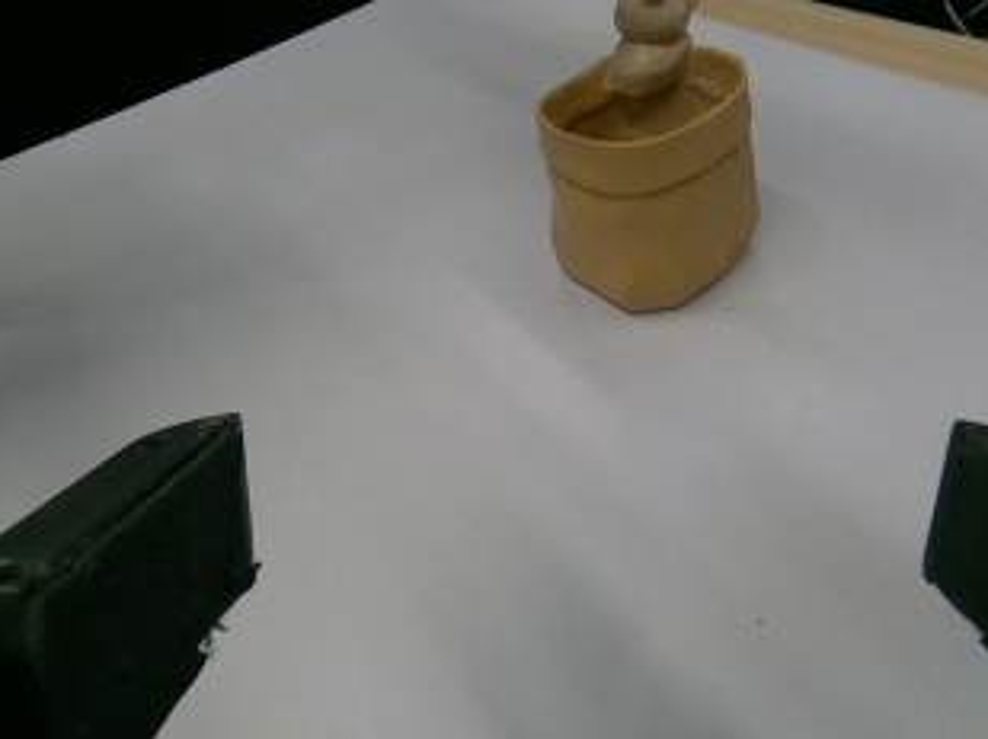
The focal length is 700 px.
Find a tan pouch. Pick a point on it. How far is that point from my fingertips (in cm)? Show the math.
Where the fingertips would meet: pixel (571, 424), depth ~ 11.2 cm
Tan pouch: pixel (647, 151), depth ~ 22.4 cm
Forward = object depth - fingertip depth = 22.4 - 11.2 = 11.2 cm
Right of the fingertips ~ 3.3 cm
Down from the fingertips ~ -8.1 cm
Distance = sqrt(forward**2 + right**2 + down**2) = sqrt(11.2**2 + 3.3**2 + (-8.1)**2) = 14.2 cm
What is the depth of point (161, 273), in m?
0.359
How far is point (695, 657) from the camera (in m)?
0.192
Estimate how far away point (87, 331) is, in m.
0.336
